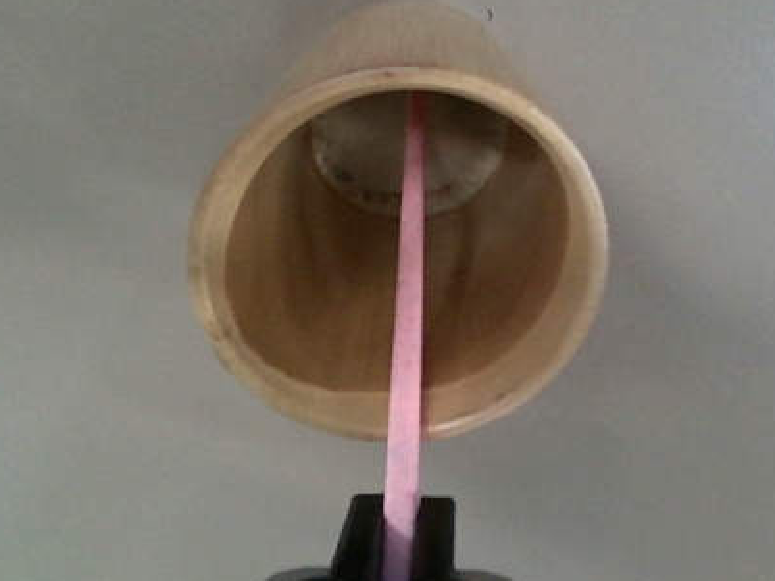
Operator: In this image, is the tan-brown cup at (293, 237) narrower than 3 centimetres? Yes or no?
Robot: No
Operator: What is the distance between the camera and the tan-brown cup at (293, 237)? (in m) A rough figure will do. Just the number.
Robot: 0.18
